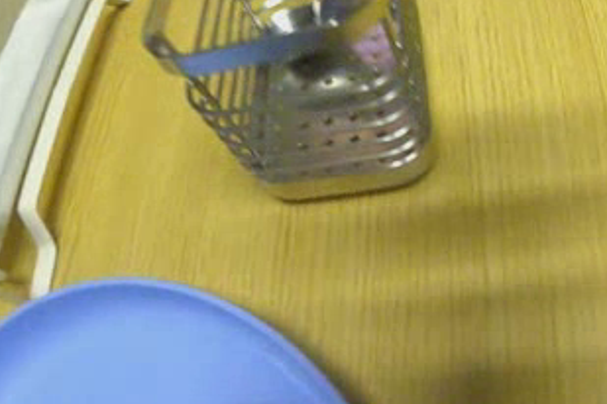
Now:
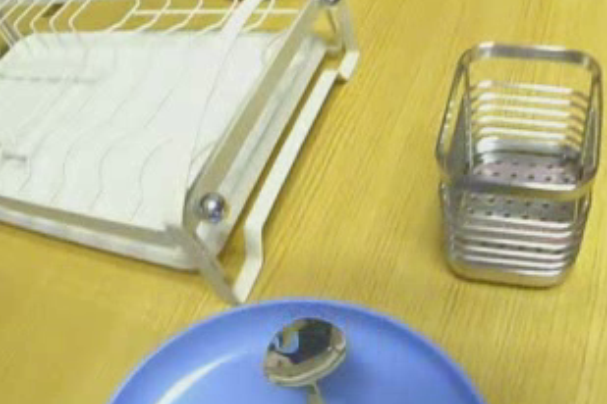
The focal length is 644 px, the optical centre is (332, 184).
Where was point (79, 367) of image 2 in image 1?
out of view
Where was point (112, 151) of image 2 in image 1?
out of view
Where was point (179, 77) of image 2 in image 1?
out of view
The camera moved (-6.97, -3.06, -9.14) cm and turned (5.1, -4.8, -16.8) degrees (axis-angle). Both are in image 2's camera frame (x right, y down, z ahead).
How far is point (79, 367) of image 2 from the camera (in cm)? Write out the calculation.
Same point in image 1: out of view, so can't triangulate
Estimated depth ≈ 35.1 cm
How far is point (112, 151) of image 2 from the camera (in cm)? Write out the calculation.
Same point in image 1: out of view, so can't triangulate
Estimated depth ≈ 46.5 cm
